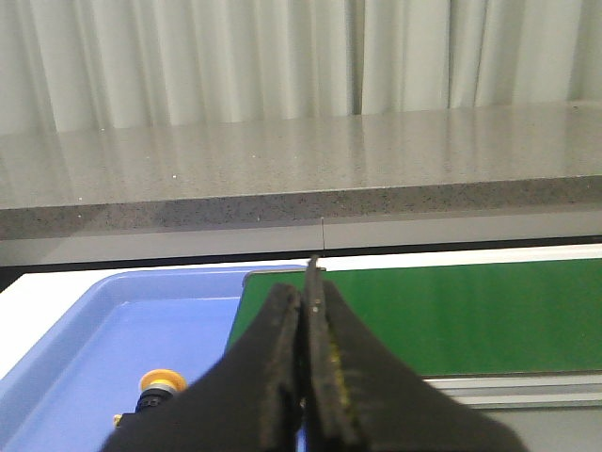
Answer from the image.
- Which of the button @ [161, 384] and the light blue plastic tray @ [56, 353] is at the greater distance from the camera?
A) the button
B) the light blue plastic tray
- B) the light blue plastic tray
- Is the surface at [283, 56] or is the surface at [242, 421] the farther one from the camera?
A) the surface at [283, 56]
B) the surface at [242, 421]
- A) the surface at [283, 56]
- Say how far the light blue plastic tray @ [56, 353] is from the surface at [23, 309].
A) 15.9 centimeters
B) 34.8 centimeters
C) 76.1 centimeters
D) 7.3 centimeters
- A) 15.9 centimeters
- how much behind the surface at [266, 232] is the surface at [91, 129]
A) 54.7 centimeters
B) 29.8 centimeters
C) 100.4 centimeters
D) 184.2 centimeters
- A) 54.7 centimeters
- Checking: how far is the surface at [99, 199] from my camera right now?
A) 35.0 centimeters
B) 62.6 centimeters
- B) 62.6 centimeters
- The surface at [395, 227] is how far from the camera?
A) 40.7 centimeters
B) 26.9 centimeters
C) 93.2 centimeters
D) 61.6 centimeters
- D) 61.6 centimeters
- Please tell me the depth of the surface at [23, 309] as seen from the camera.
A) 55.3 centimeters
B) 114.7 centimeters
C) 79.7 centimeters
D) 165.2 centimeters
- A) 55.3 centimeters
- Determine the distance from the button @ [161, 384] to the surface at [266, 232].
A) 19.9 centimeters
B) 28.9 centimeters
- B) 28.9 centimeters
